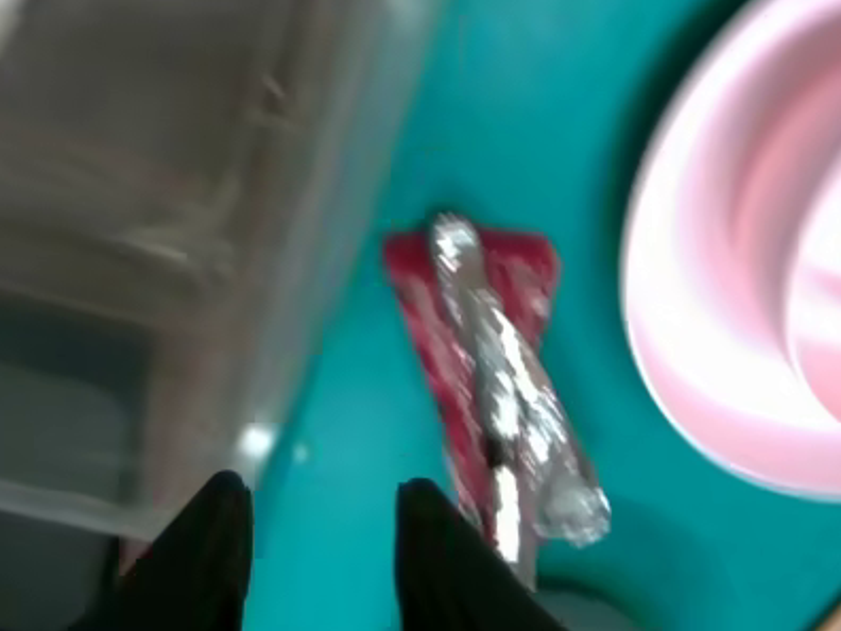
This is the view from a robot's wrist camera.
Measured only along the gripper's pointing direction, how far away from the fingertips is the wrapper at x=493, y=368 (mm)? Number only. 97
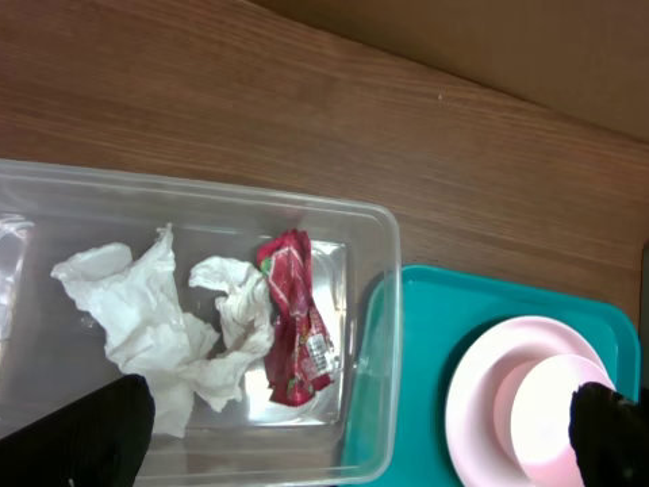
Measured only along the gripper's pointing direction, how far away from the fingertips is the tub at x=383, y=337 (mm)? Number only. 179
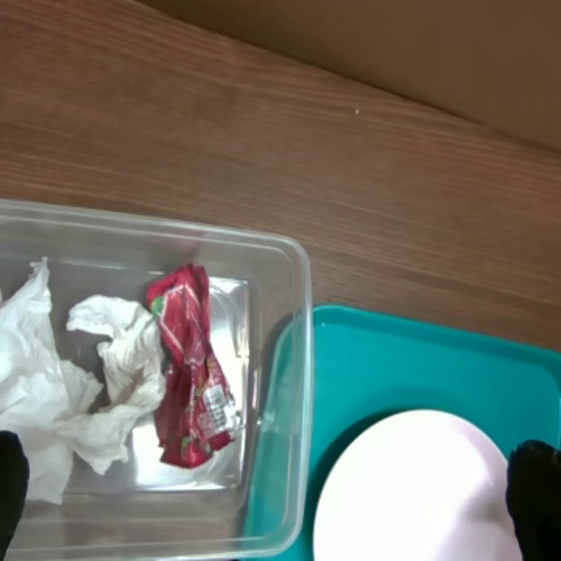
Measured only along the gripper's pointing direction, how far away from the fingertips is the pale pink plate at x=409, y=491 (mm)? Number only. 226
